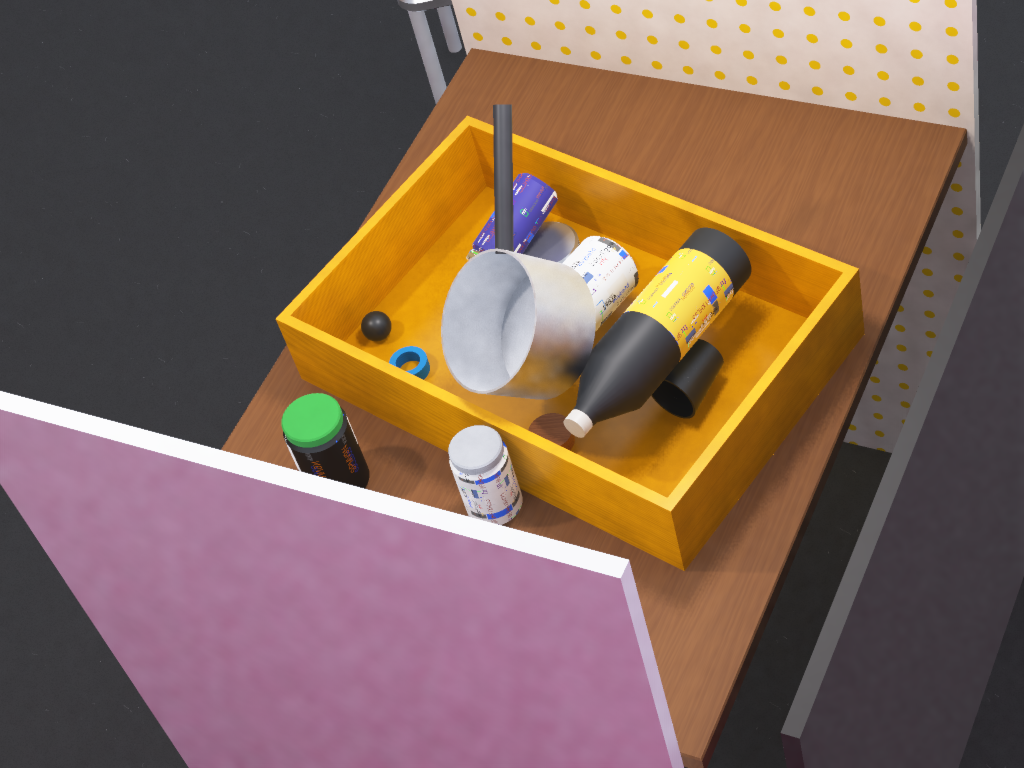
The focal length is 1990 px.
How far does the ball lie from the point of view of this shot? 2.57 m
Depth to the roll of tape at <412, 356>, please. 2.56 m
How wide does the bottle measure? 0.08 m
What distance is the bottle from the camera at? 2.33 m
